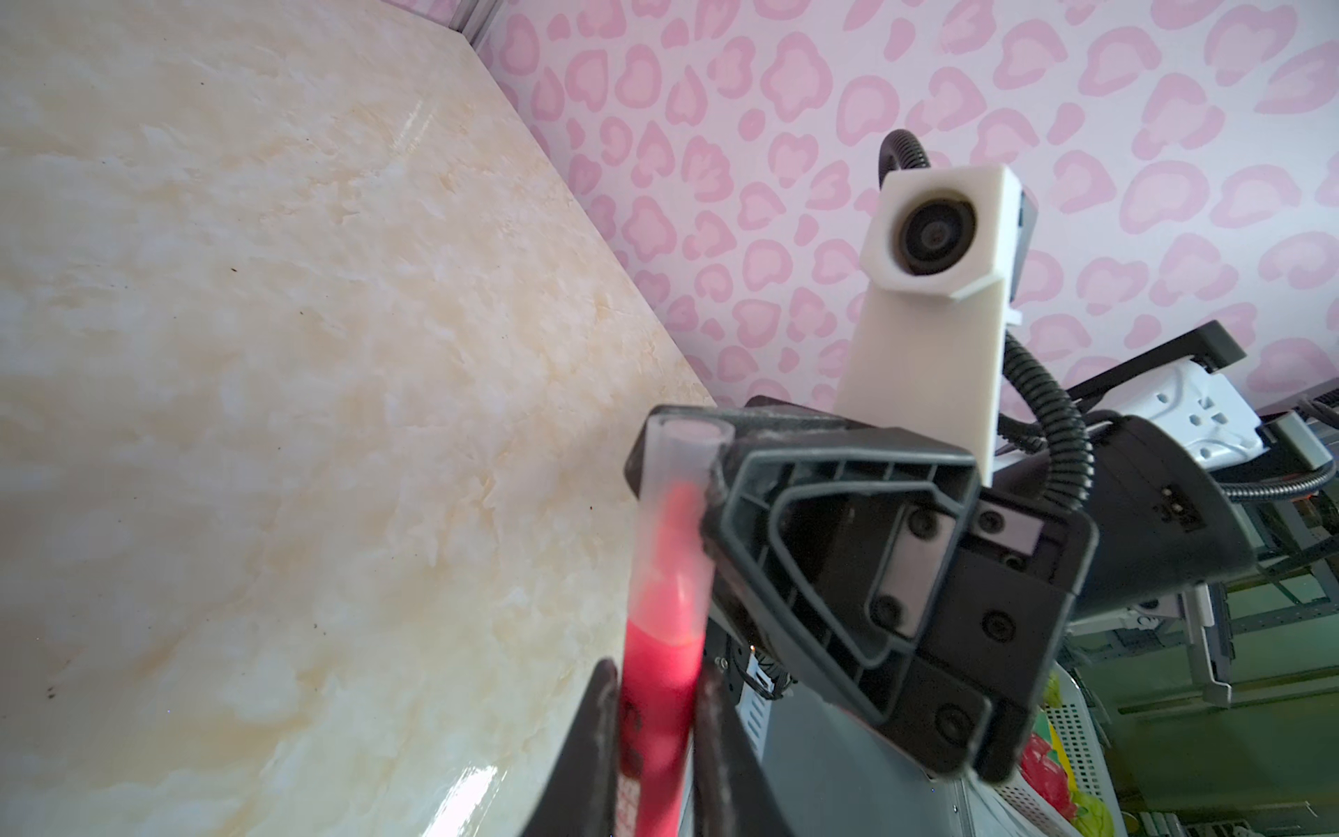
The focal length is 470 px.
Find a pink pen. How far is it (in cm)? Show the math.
Pixel: (671, 568)
Endpoints: (627, 624), (704, 632)
Size in the image = sqrt((704 - 627)**2 + (632 - 624)**2) = 77 px
True size ~ 1.4 cm
Depth = focal length * true size / size in the image = 470 * 1.4 / 77 = 8.5 cm
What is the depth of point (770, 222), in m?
0.662
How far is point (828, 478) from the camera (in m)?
0.098
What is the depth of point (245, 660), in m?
0.211
